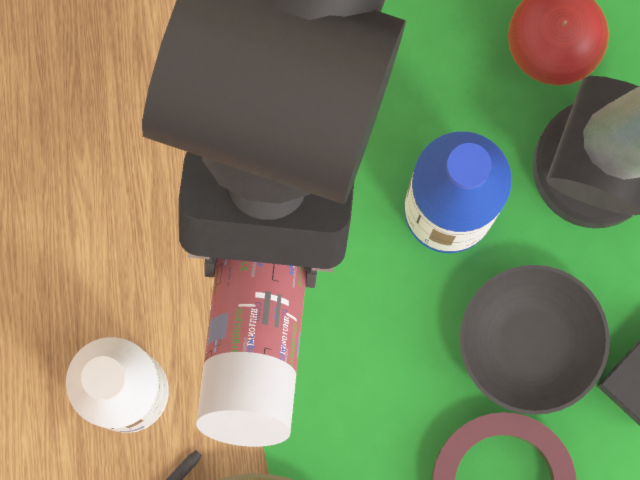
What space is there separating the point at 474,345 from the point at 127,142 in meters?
0.316

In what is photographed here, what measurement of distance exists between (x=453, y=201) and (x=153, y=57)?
0.323 metres

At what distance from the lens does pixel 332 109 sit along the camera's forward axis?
3.585ft

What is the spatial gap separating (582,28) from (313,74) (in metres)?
0.517

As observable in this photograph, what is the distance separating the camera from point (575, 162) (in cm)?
149.0

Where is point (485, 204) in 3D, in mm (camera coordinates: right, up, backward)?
(116, 25, -1441)

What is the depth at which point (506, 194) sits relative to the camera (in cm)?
145.8

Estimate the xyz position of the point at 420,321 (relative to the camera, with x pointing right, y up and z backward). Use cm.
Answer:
(7.8, -6.4, -160.5)

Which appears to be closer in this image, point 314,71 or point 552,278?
point 314,71

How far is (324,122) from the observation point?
3.593 ft

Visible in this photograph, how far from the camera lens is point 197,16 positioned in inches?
43.19

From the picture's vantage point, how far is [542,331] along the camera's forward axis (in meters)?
1.600

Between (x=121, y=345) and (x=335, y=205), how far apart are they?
0.275 m

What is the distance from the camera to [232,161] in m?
1.133

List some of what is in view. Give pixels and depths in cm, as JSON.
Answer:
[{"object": "bottle", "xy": [456, 191], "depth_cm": 142.4}]

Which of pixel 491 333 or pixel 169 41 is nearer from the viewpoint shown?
pixel 169 41

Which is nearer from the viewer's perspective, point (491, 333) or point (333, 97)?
point (333, 97)

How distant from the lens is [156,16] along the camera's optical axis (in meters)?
1.636
